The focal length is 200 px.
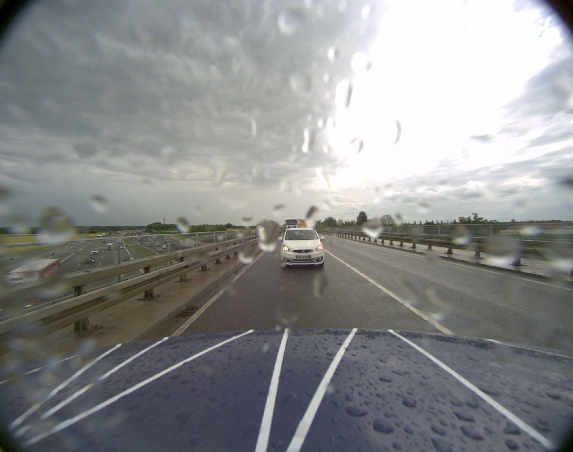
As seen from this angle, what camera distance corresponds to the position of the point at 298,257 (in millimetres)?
7519

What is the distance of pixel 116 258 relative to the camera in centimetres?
461

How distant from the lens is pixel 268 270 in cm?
782

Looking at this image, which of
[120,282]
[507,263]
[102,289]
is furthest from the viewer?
[507,263]

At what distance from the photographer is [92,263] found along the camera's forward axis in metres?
4.03

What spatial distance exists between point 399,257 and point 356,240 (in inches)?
393

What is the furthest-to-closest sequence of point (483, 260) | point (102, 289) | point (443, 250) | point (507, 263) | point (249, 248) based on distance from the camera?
point (249, 248)
point (443, 250)
point (483, 260)
point (507, 263)
point (102, 289)

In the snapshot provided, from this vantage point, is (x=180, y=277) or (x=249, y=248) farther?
(x=249, y=248)

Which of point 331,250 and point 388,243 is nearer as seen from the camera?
point 331,250

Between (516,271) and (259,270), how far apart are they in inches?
325

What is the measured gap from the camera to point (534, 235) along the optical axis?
341 inches

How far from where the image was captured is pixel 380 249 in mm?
13063

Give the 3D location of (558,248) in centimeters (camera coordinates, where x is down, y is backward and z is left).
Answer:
(55, -535, -721)

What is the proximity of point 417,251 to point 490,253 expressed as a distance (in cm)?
425

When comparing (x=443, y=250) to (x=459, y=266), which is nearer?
(x=459, y=266)

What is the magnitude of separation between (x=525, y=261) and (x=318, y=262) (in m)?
6.05

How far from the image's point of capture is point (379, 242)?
662 inches

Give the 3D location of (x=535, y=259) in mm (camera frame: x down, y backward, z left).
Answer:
(885, -5724, -7046)

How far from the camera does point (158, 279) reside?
13.1 ft

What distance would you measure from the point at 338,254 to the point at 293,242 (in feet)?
11.7

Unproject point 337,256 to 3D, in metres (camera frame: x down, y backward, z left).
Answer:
(1.48, -10.47, -2.61)

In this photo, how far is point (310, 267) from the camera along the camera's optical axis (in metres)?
7.93

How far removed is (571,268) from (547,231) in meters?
4.86
